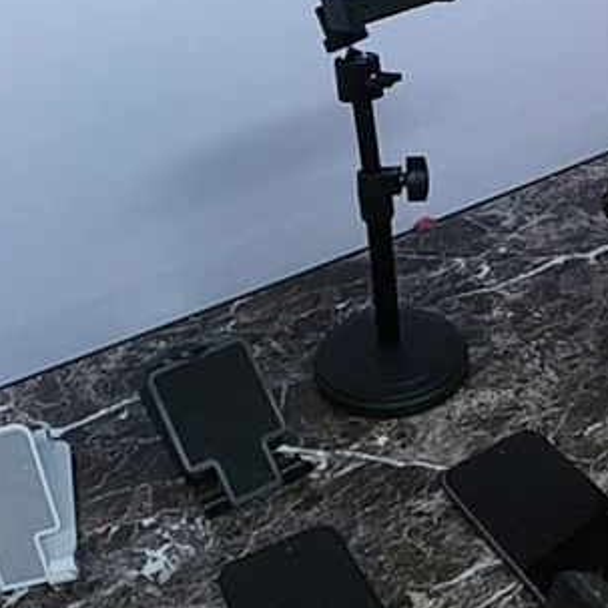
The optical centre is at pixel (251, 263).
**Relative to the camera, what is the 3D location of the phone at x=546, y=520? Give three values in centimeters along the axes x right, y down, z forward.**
(15.9, 13.9, 33.1)

